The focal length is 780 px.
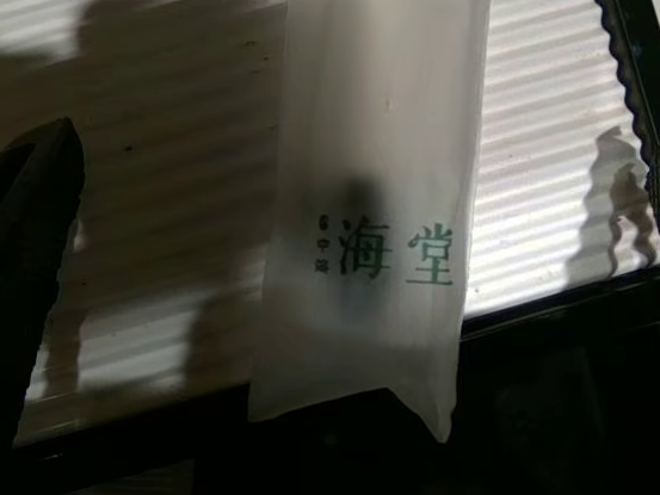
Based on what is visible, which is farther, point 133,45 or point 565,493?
point 565,493

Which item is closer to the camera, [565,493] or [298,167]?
[298,167]

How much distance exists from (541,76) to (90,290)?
0.317 ft

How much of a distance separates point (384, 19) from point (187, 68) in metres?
0.039

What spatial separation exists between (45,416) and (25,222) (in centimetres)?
6.5

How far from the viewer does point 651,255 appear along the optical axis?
0.500 feet

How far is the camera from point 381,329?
142 millimetres

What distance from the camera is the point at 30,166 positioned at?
0.105m

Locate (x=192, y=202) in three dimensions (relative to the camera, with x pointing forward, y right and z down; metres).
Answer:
(0.150, -0.027, -0.009)

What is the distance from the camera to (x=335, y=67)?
0.142 meters

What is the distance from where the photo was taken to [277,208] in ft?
0.484

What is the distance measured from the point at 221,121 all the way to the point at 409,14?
4.1cm

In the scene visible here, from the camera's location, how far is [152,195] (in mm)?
149

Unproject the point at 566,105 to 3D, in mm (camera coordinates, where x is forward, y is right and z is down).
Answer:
(150, 46, -28)

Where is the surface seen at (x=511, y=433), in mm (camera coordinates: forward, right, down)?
(192, 43, 45)

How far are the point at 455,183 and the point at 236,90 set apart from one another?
0.046m

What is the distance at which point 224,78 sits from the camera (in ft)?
0.490

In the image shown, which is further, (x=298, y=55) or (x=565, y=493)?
(x=565, y=493)

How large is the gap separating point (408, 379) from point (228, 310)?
3.7 cm

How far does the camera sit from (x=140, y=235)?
5.89 inches

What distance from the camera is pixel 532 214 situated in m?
0.151
